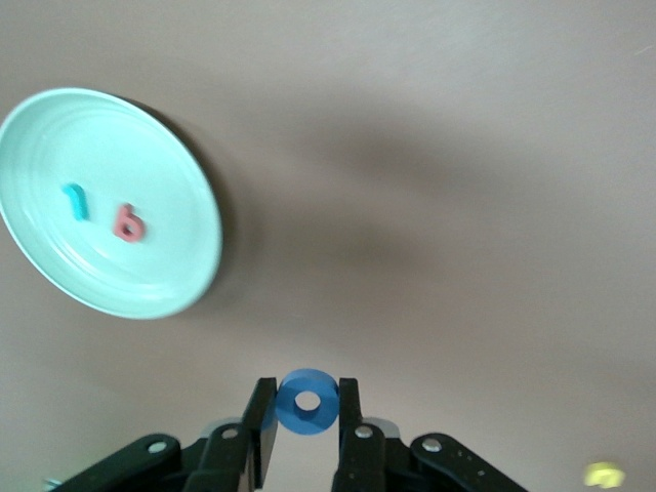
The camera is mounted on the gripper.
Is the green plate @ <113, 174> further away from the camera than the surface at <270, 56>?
yes
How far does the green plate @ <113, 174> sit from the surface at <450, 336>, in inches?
Straight line: 12.7 inches.
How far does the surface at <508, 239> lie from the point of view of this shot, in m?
The surface at <508, 239> sits about 0.309 meters away.
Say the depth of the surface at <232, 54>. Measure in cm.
That's 28.4 centimeters.
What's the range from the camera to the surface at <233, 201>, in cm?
Looks like 33.1 centimeters.
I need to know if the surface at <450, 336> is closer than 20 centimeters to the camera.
no
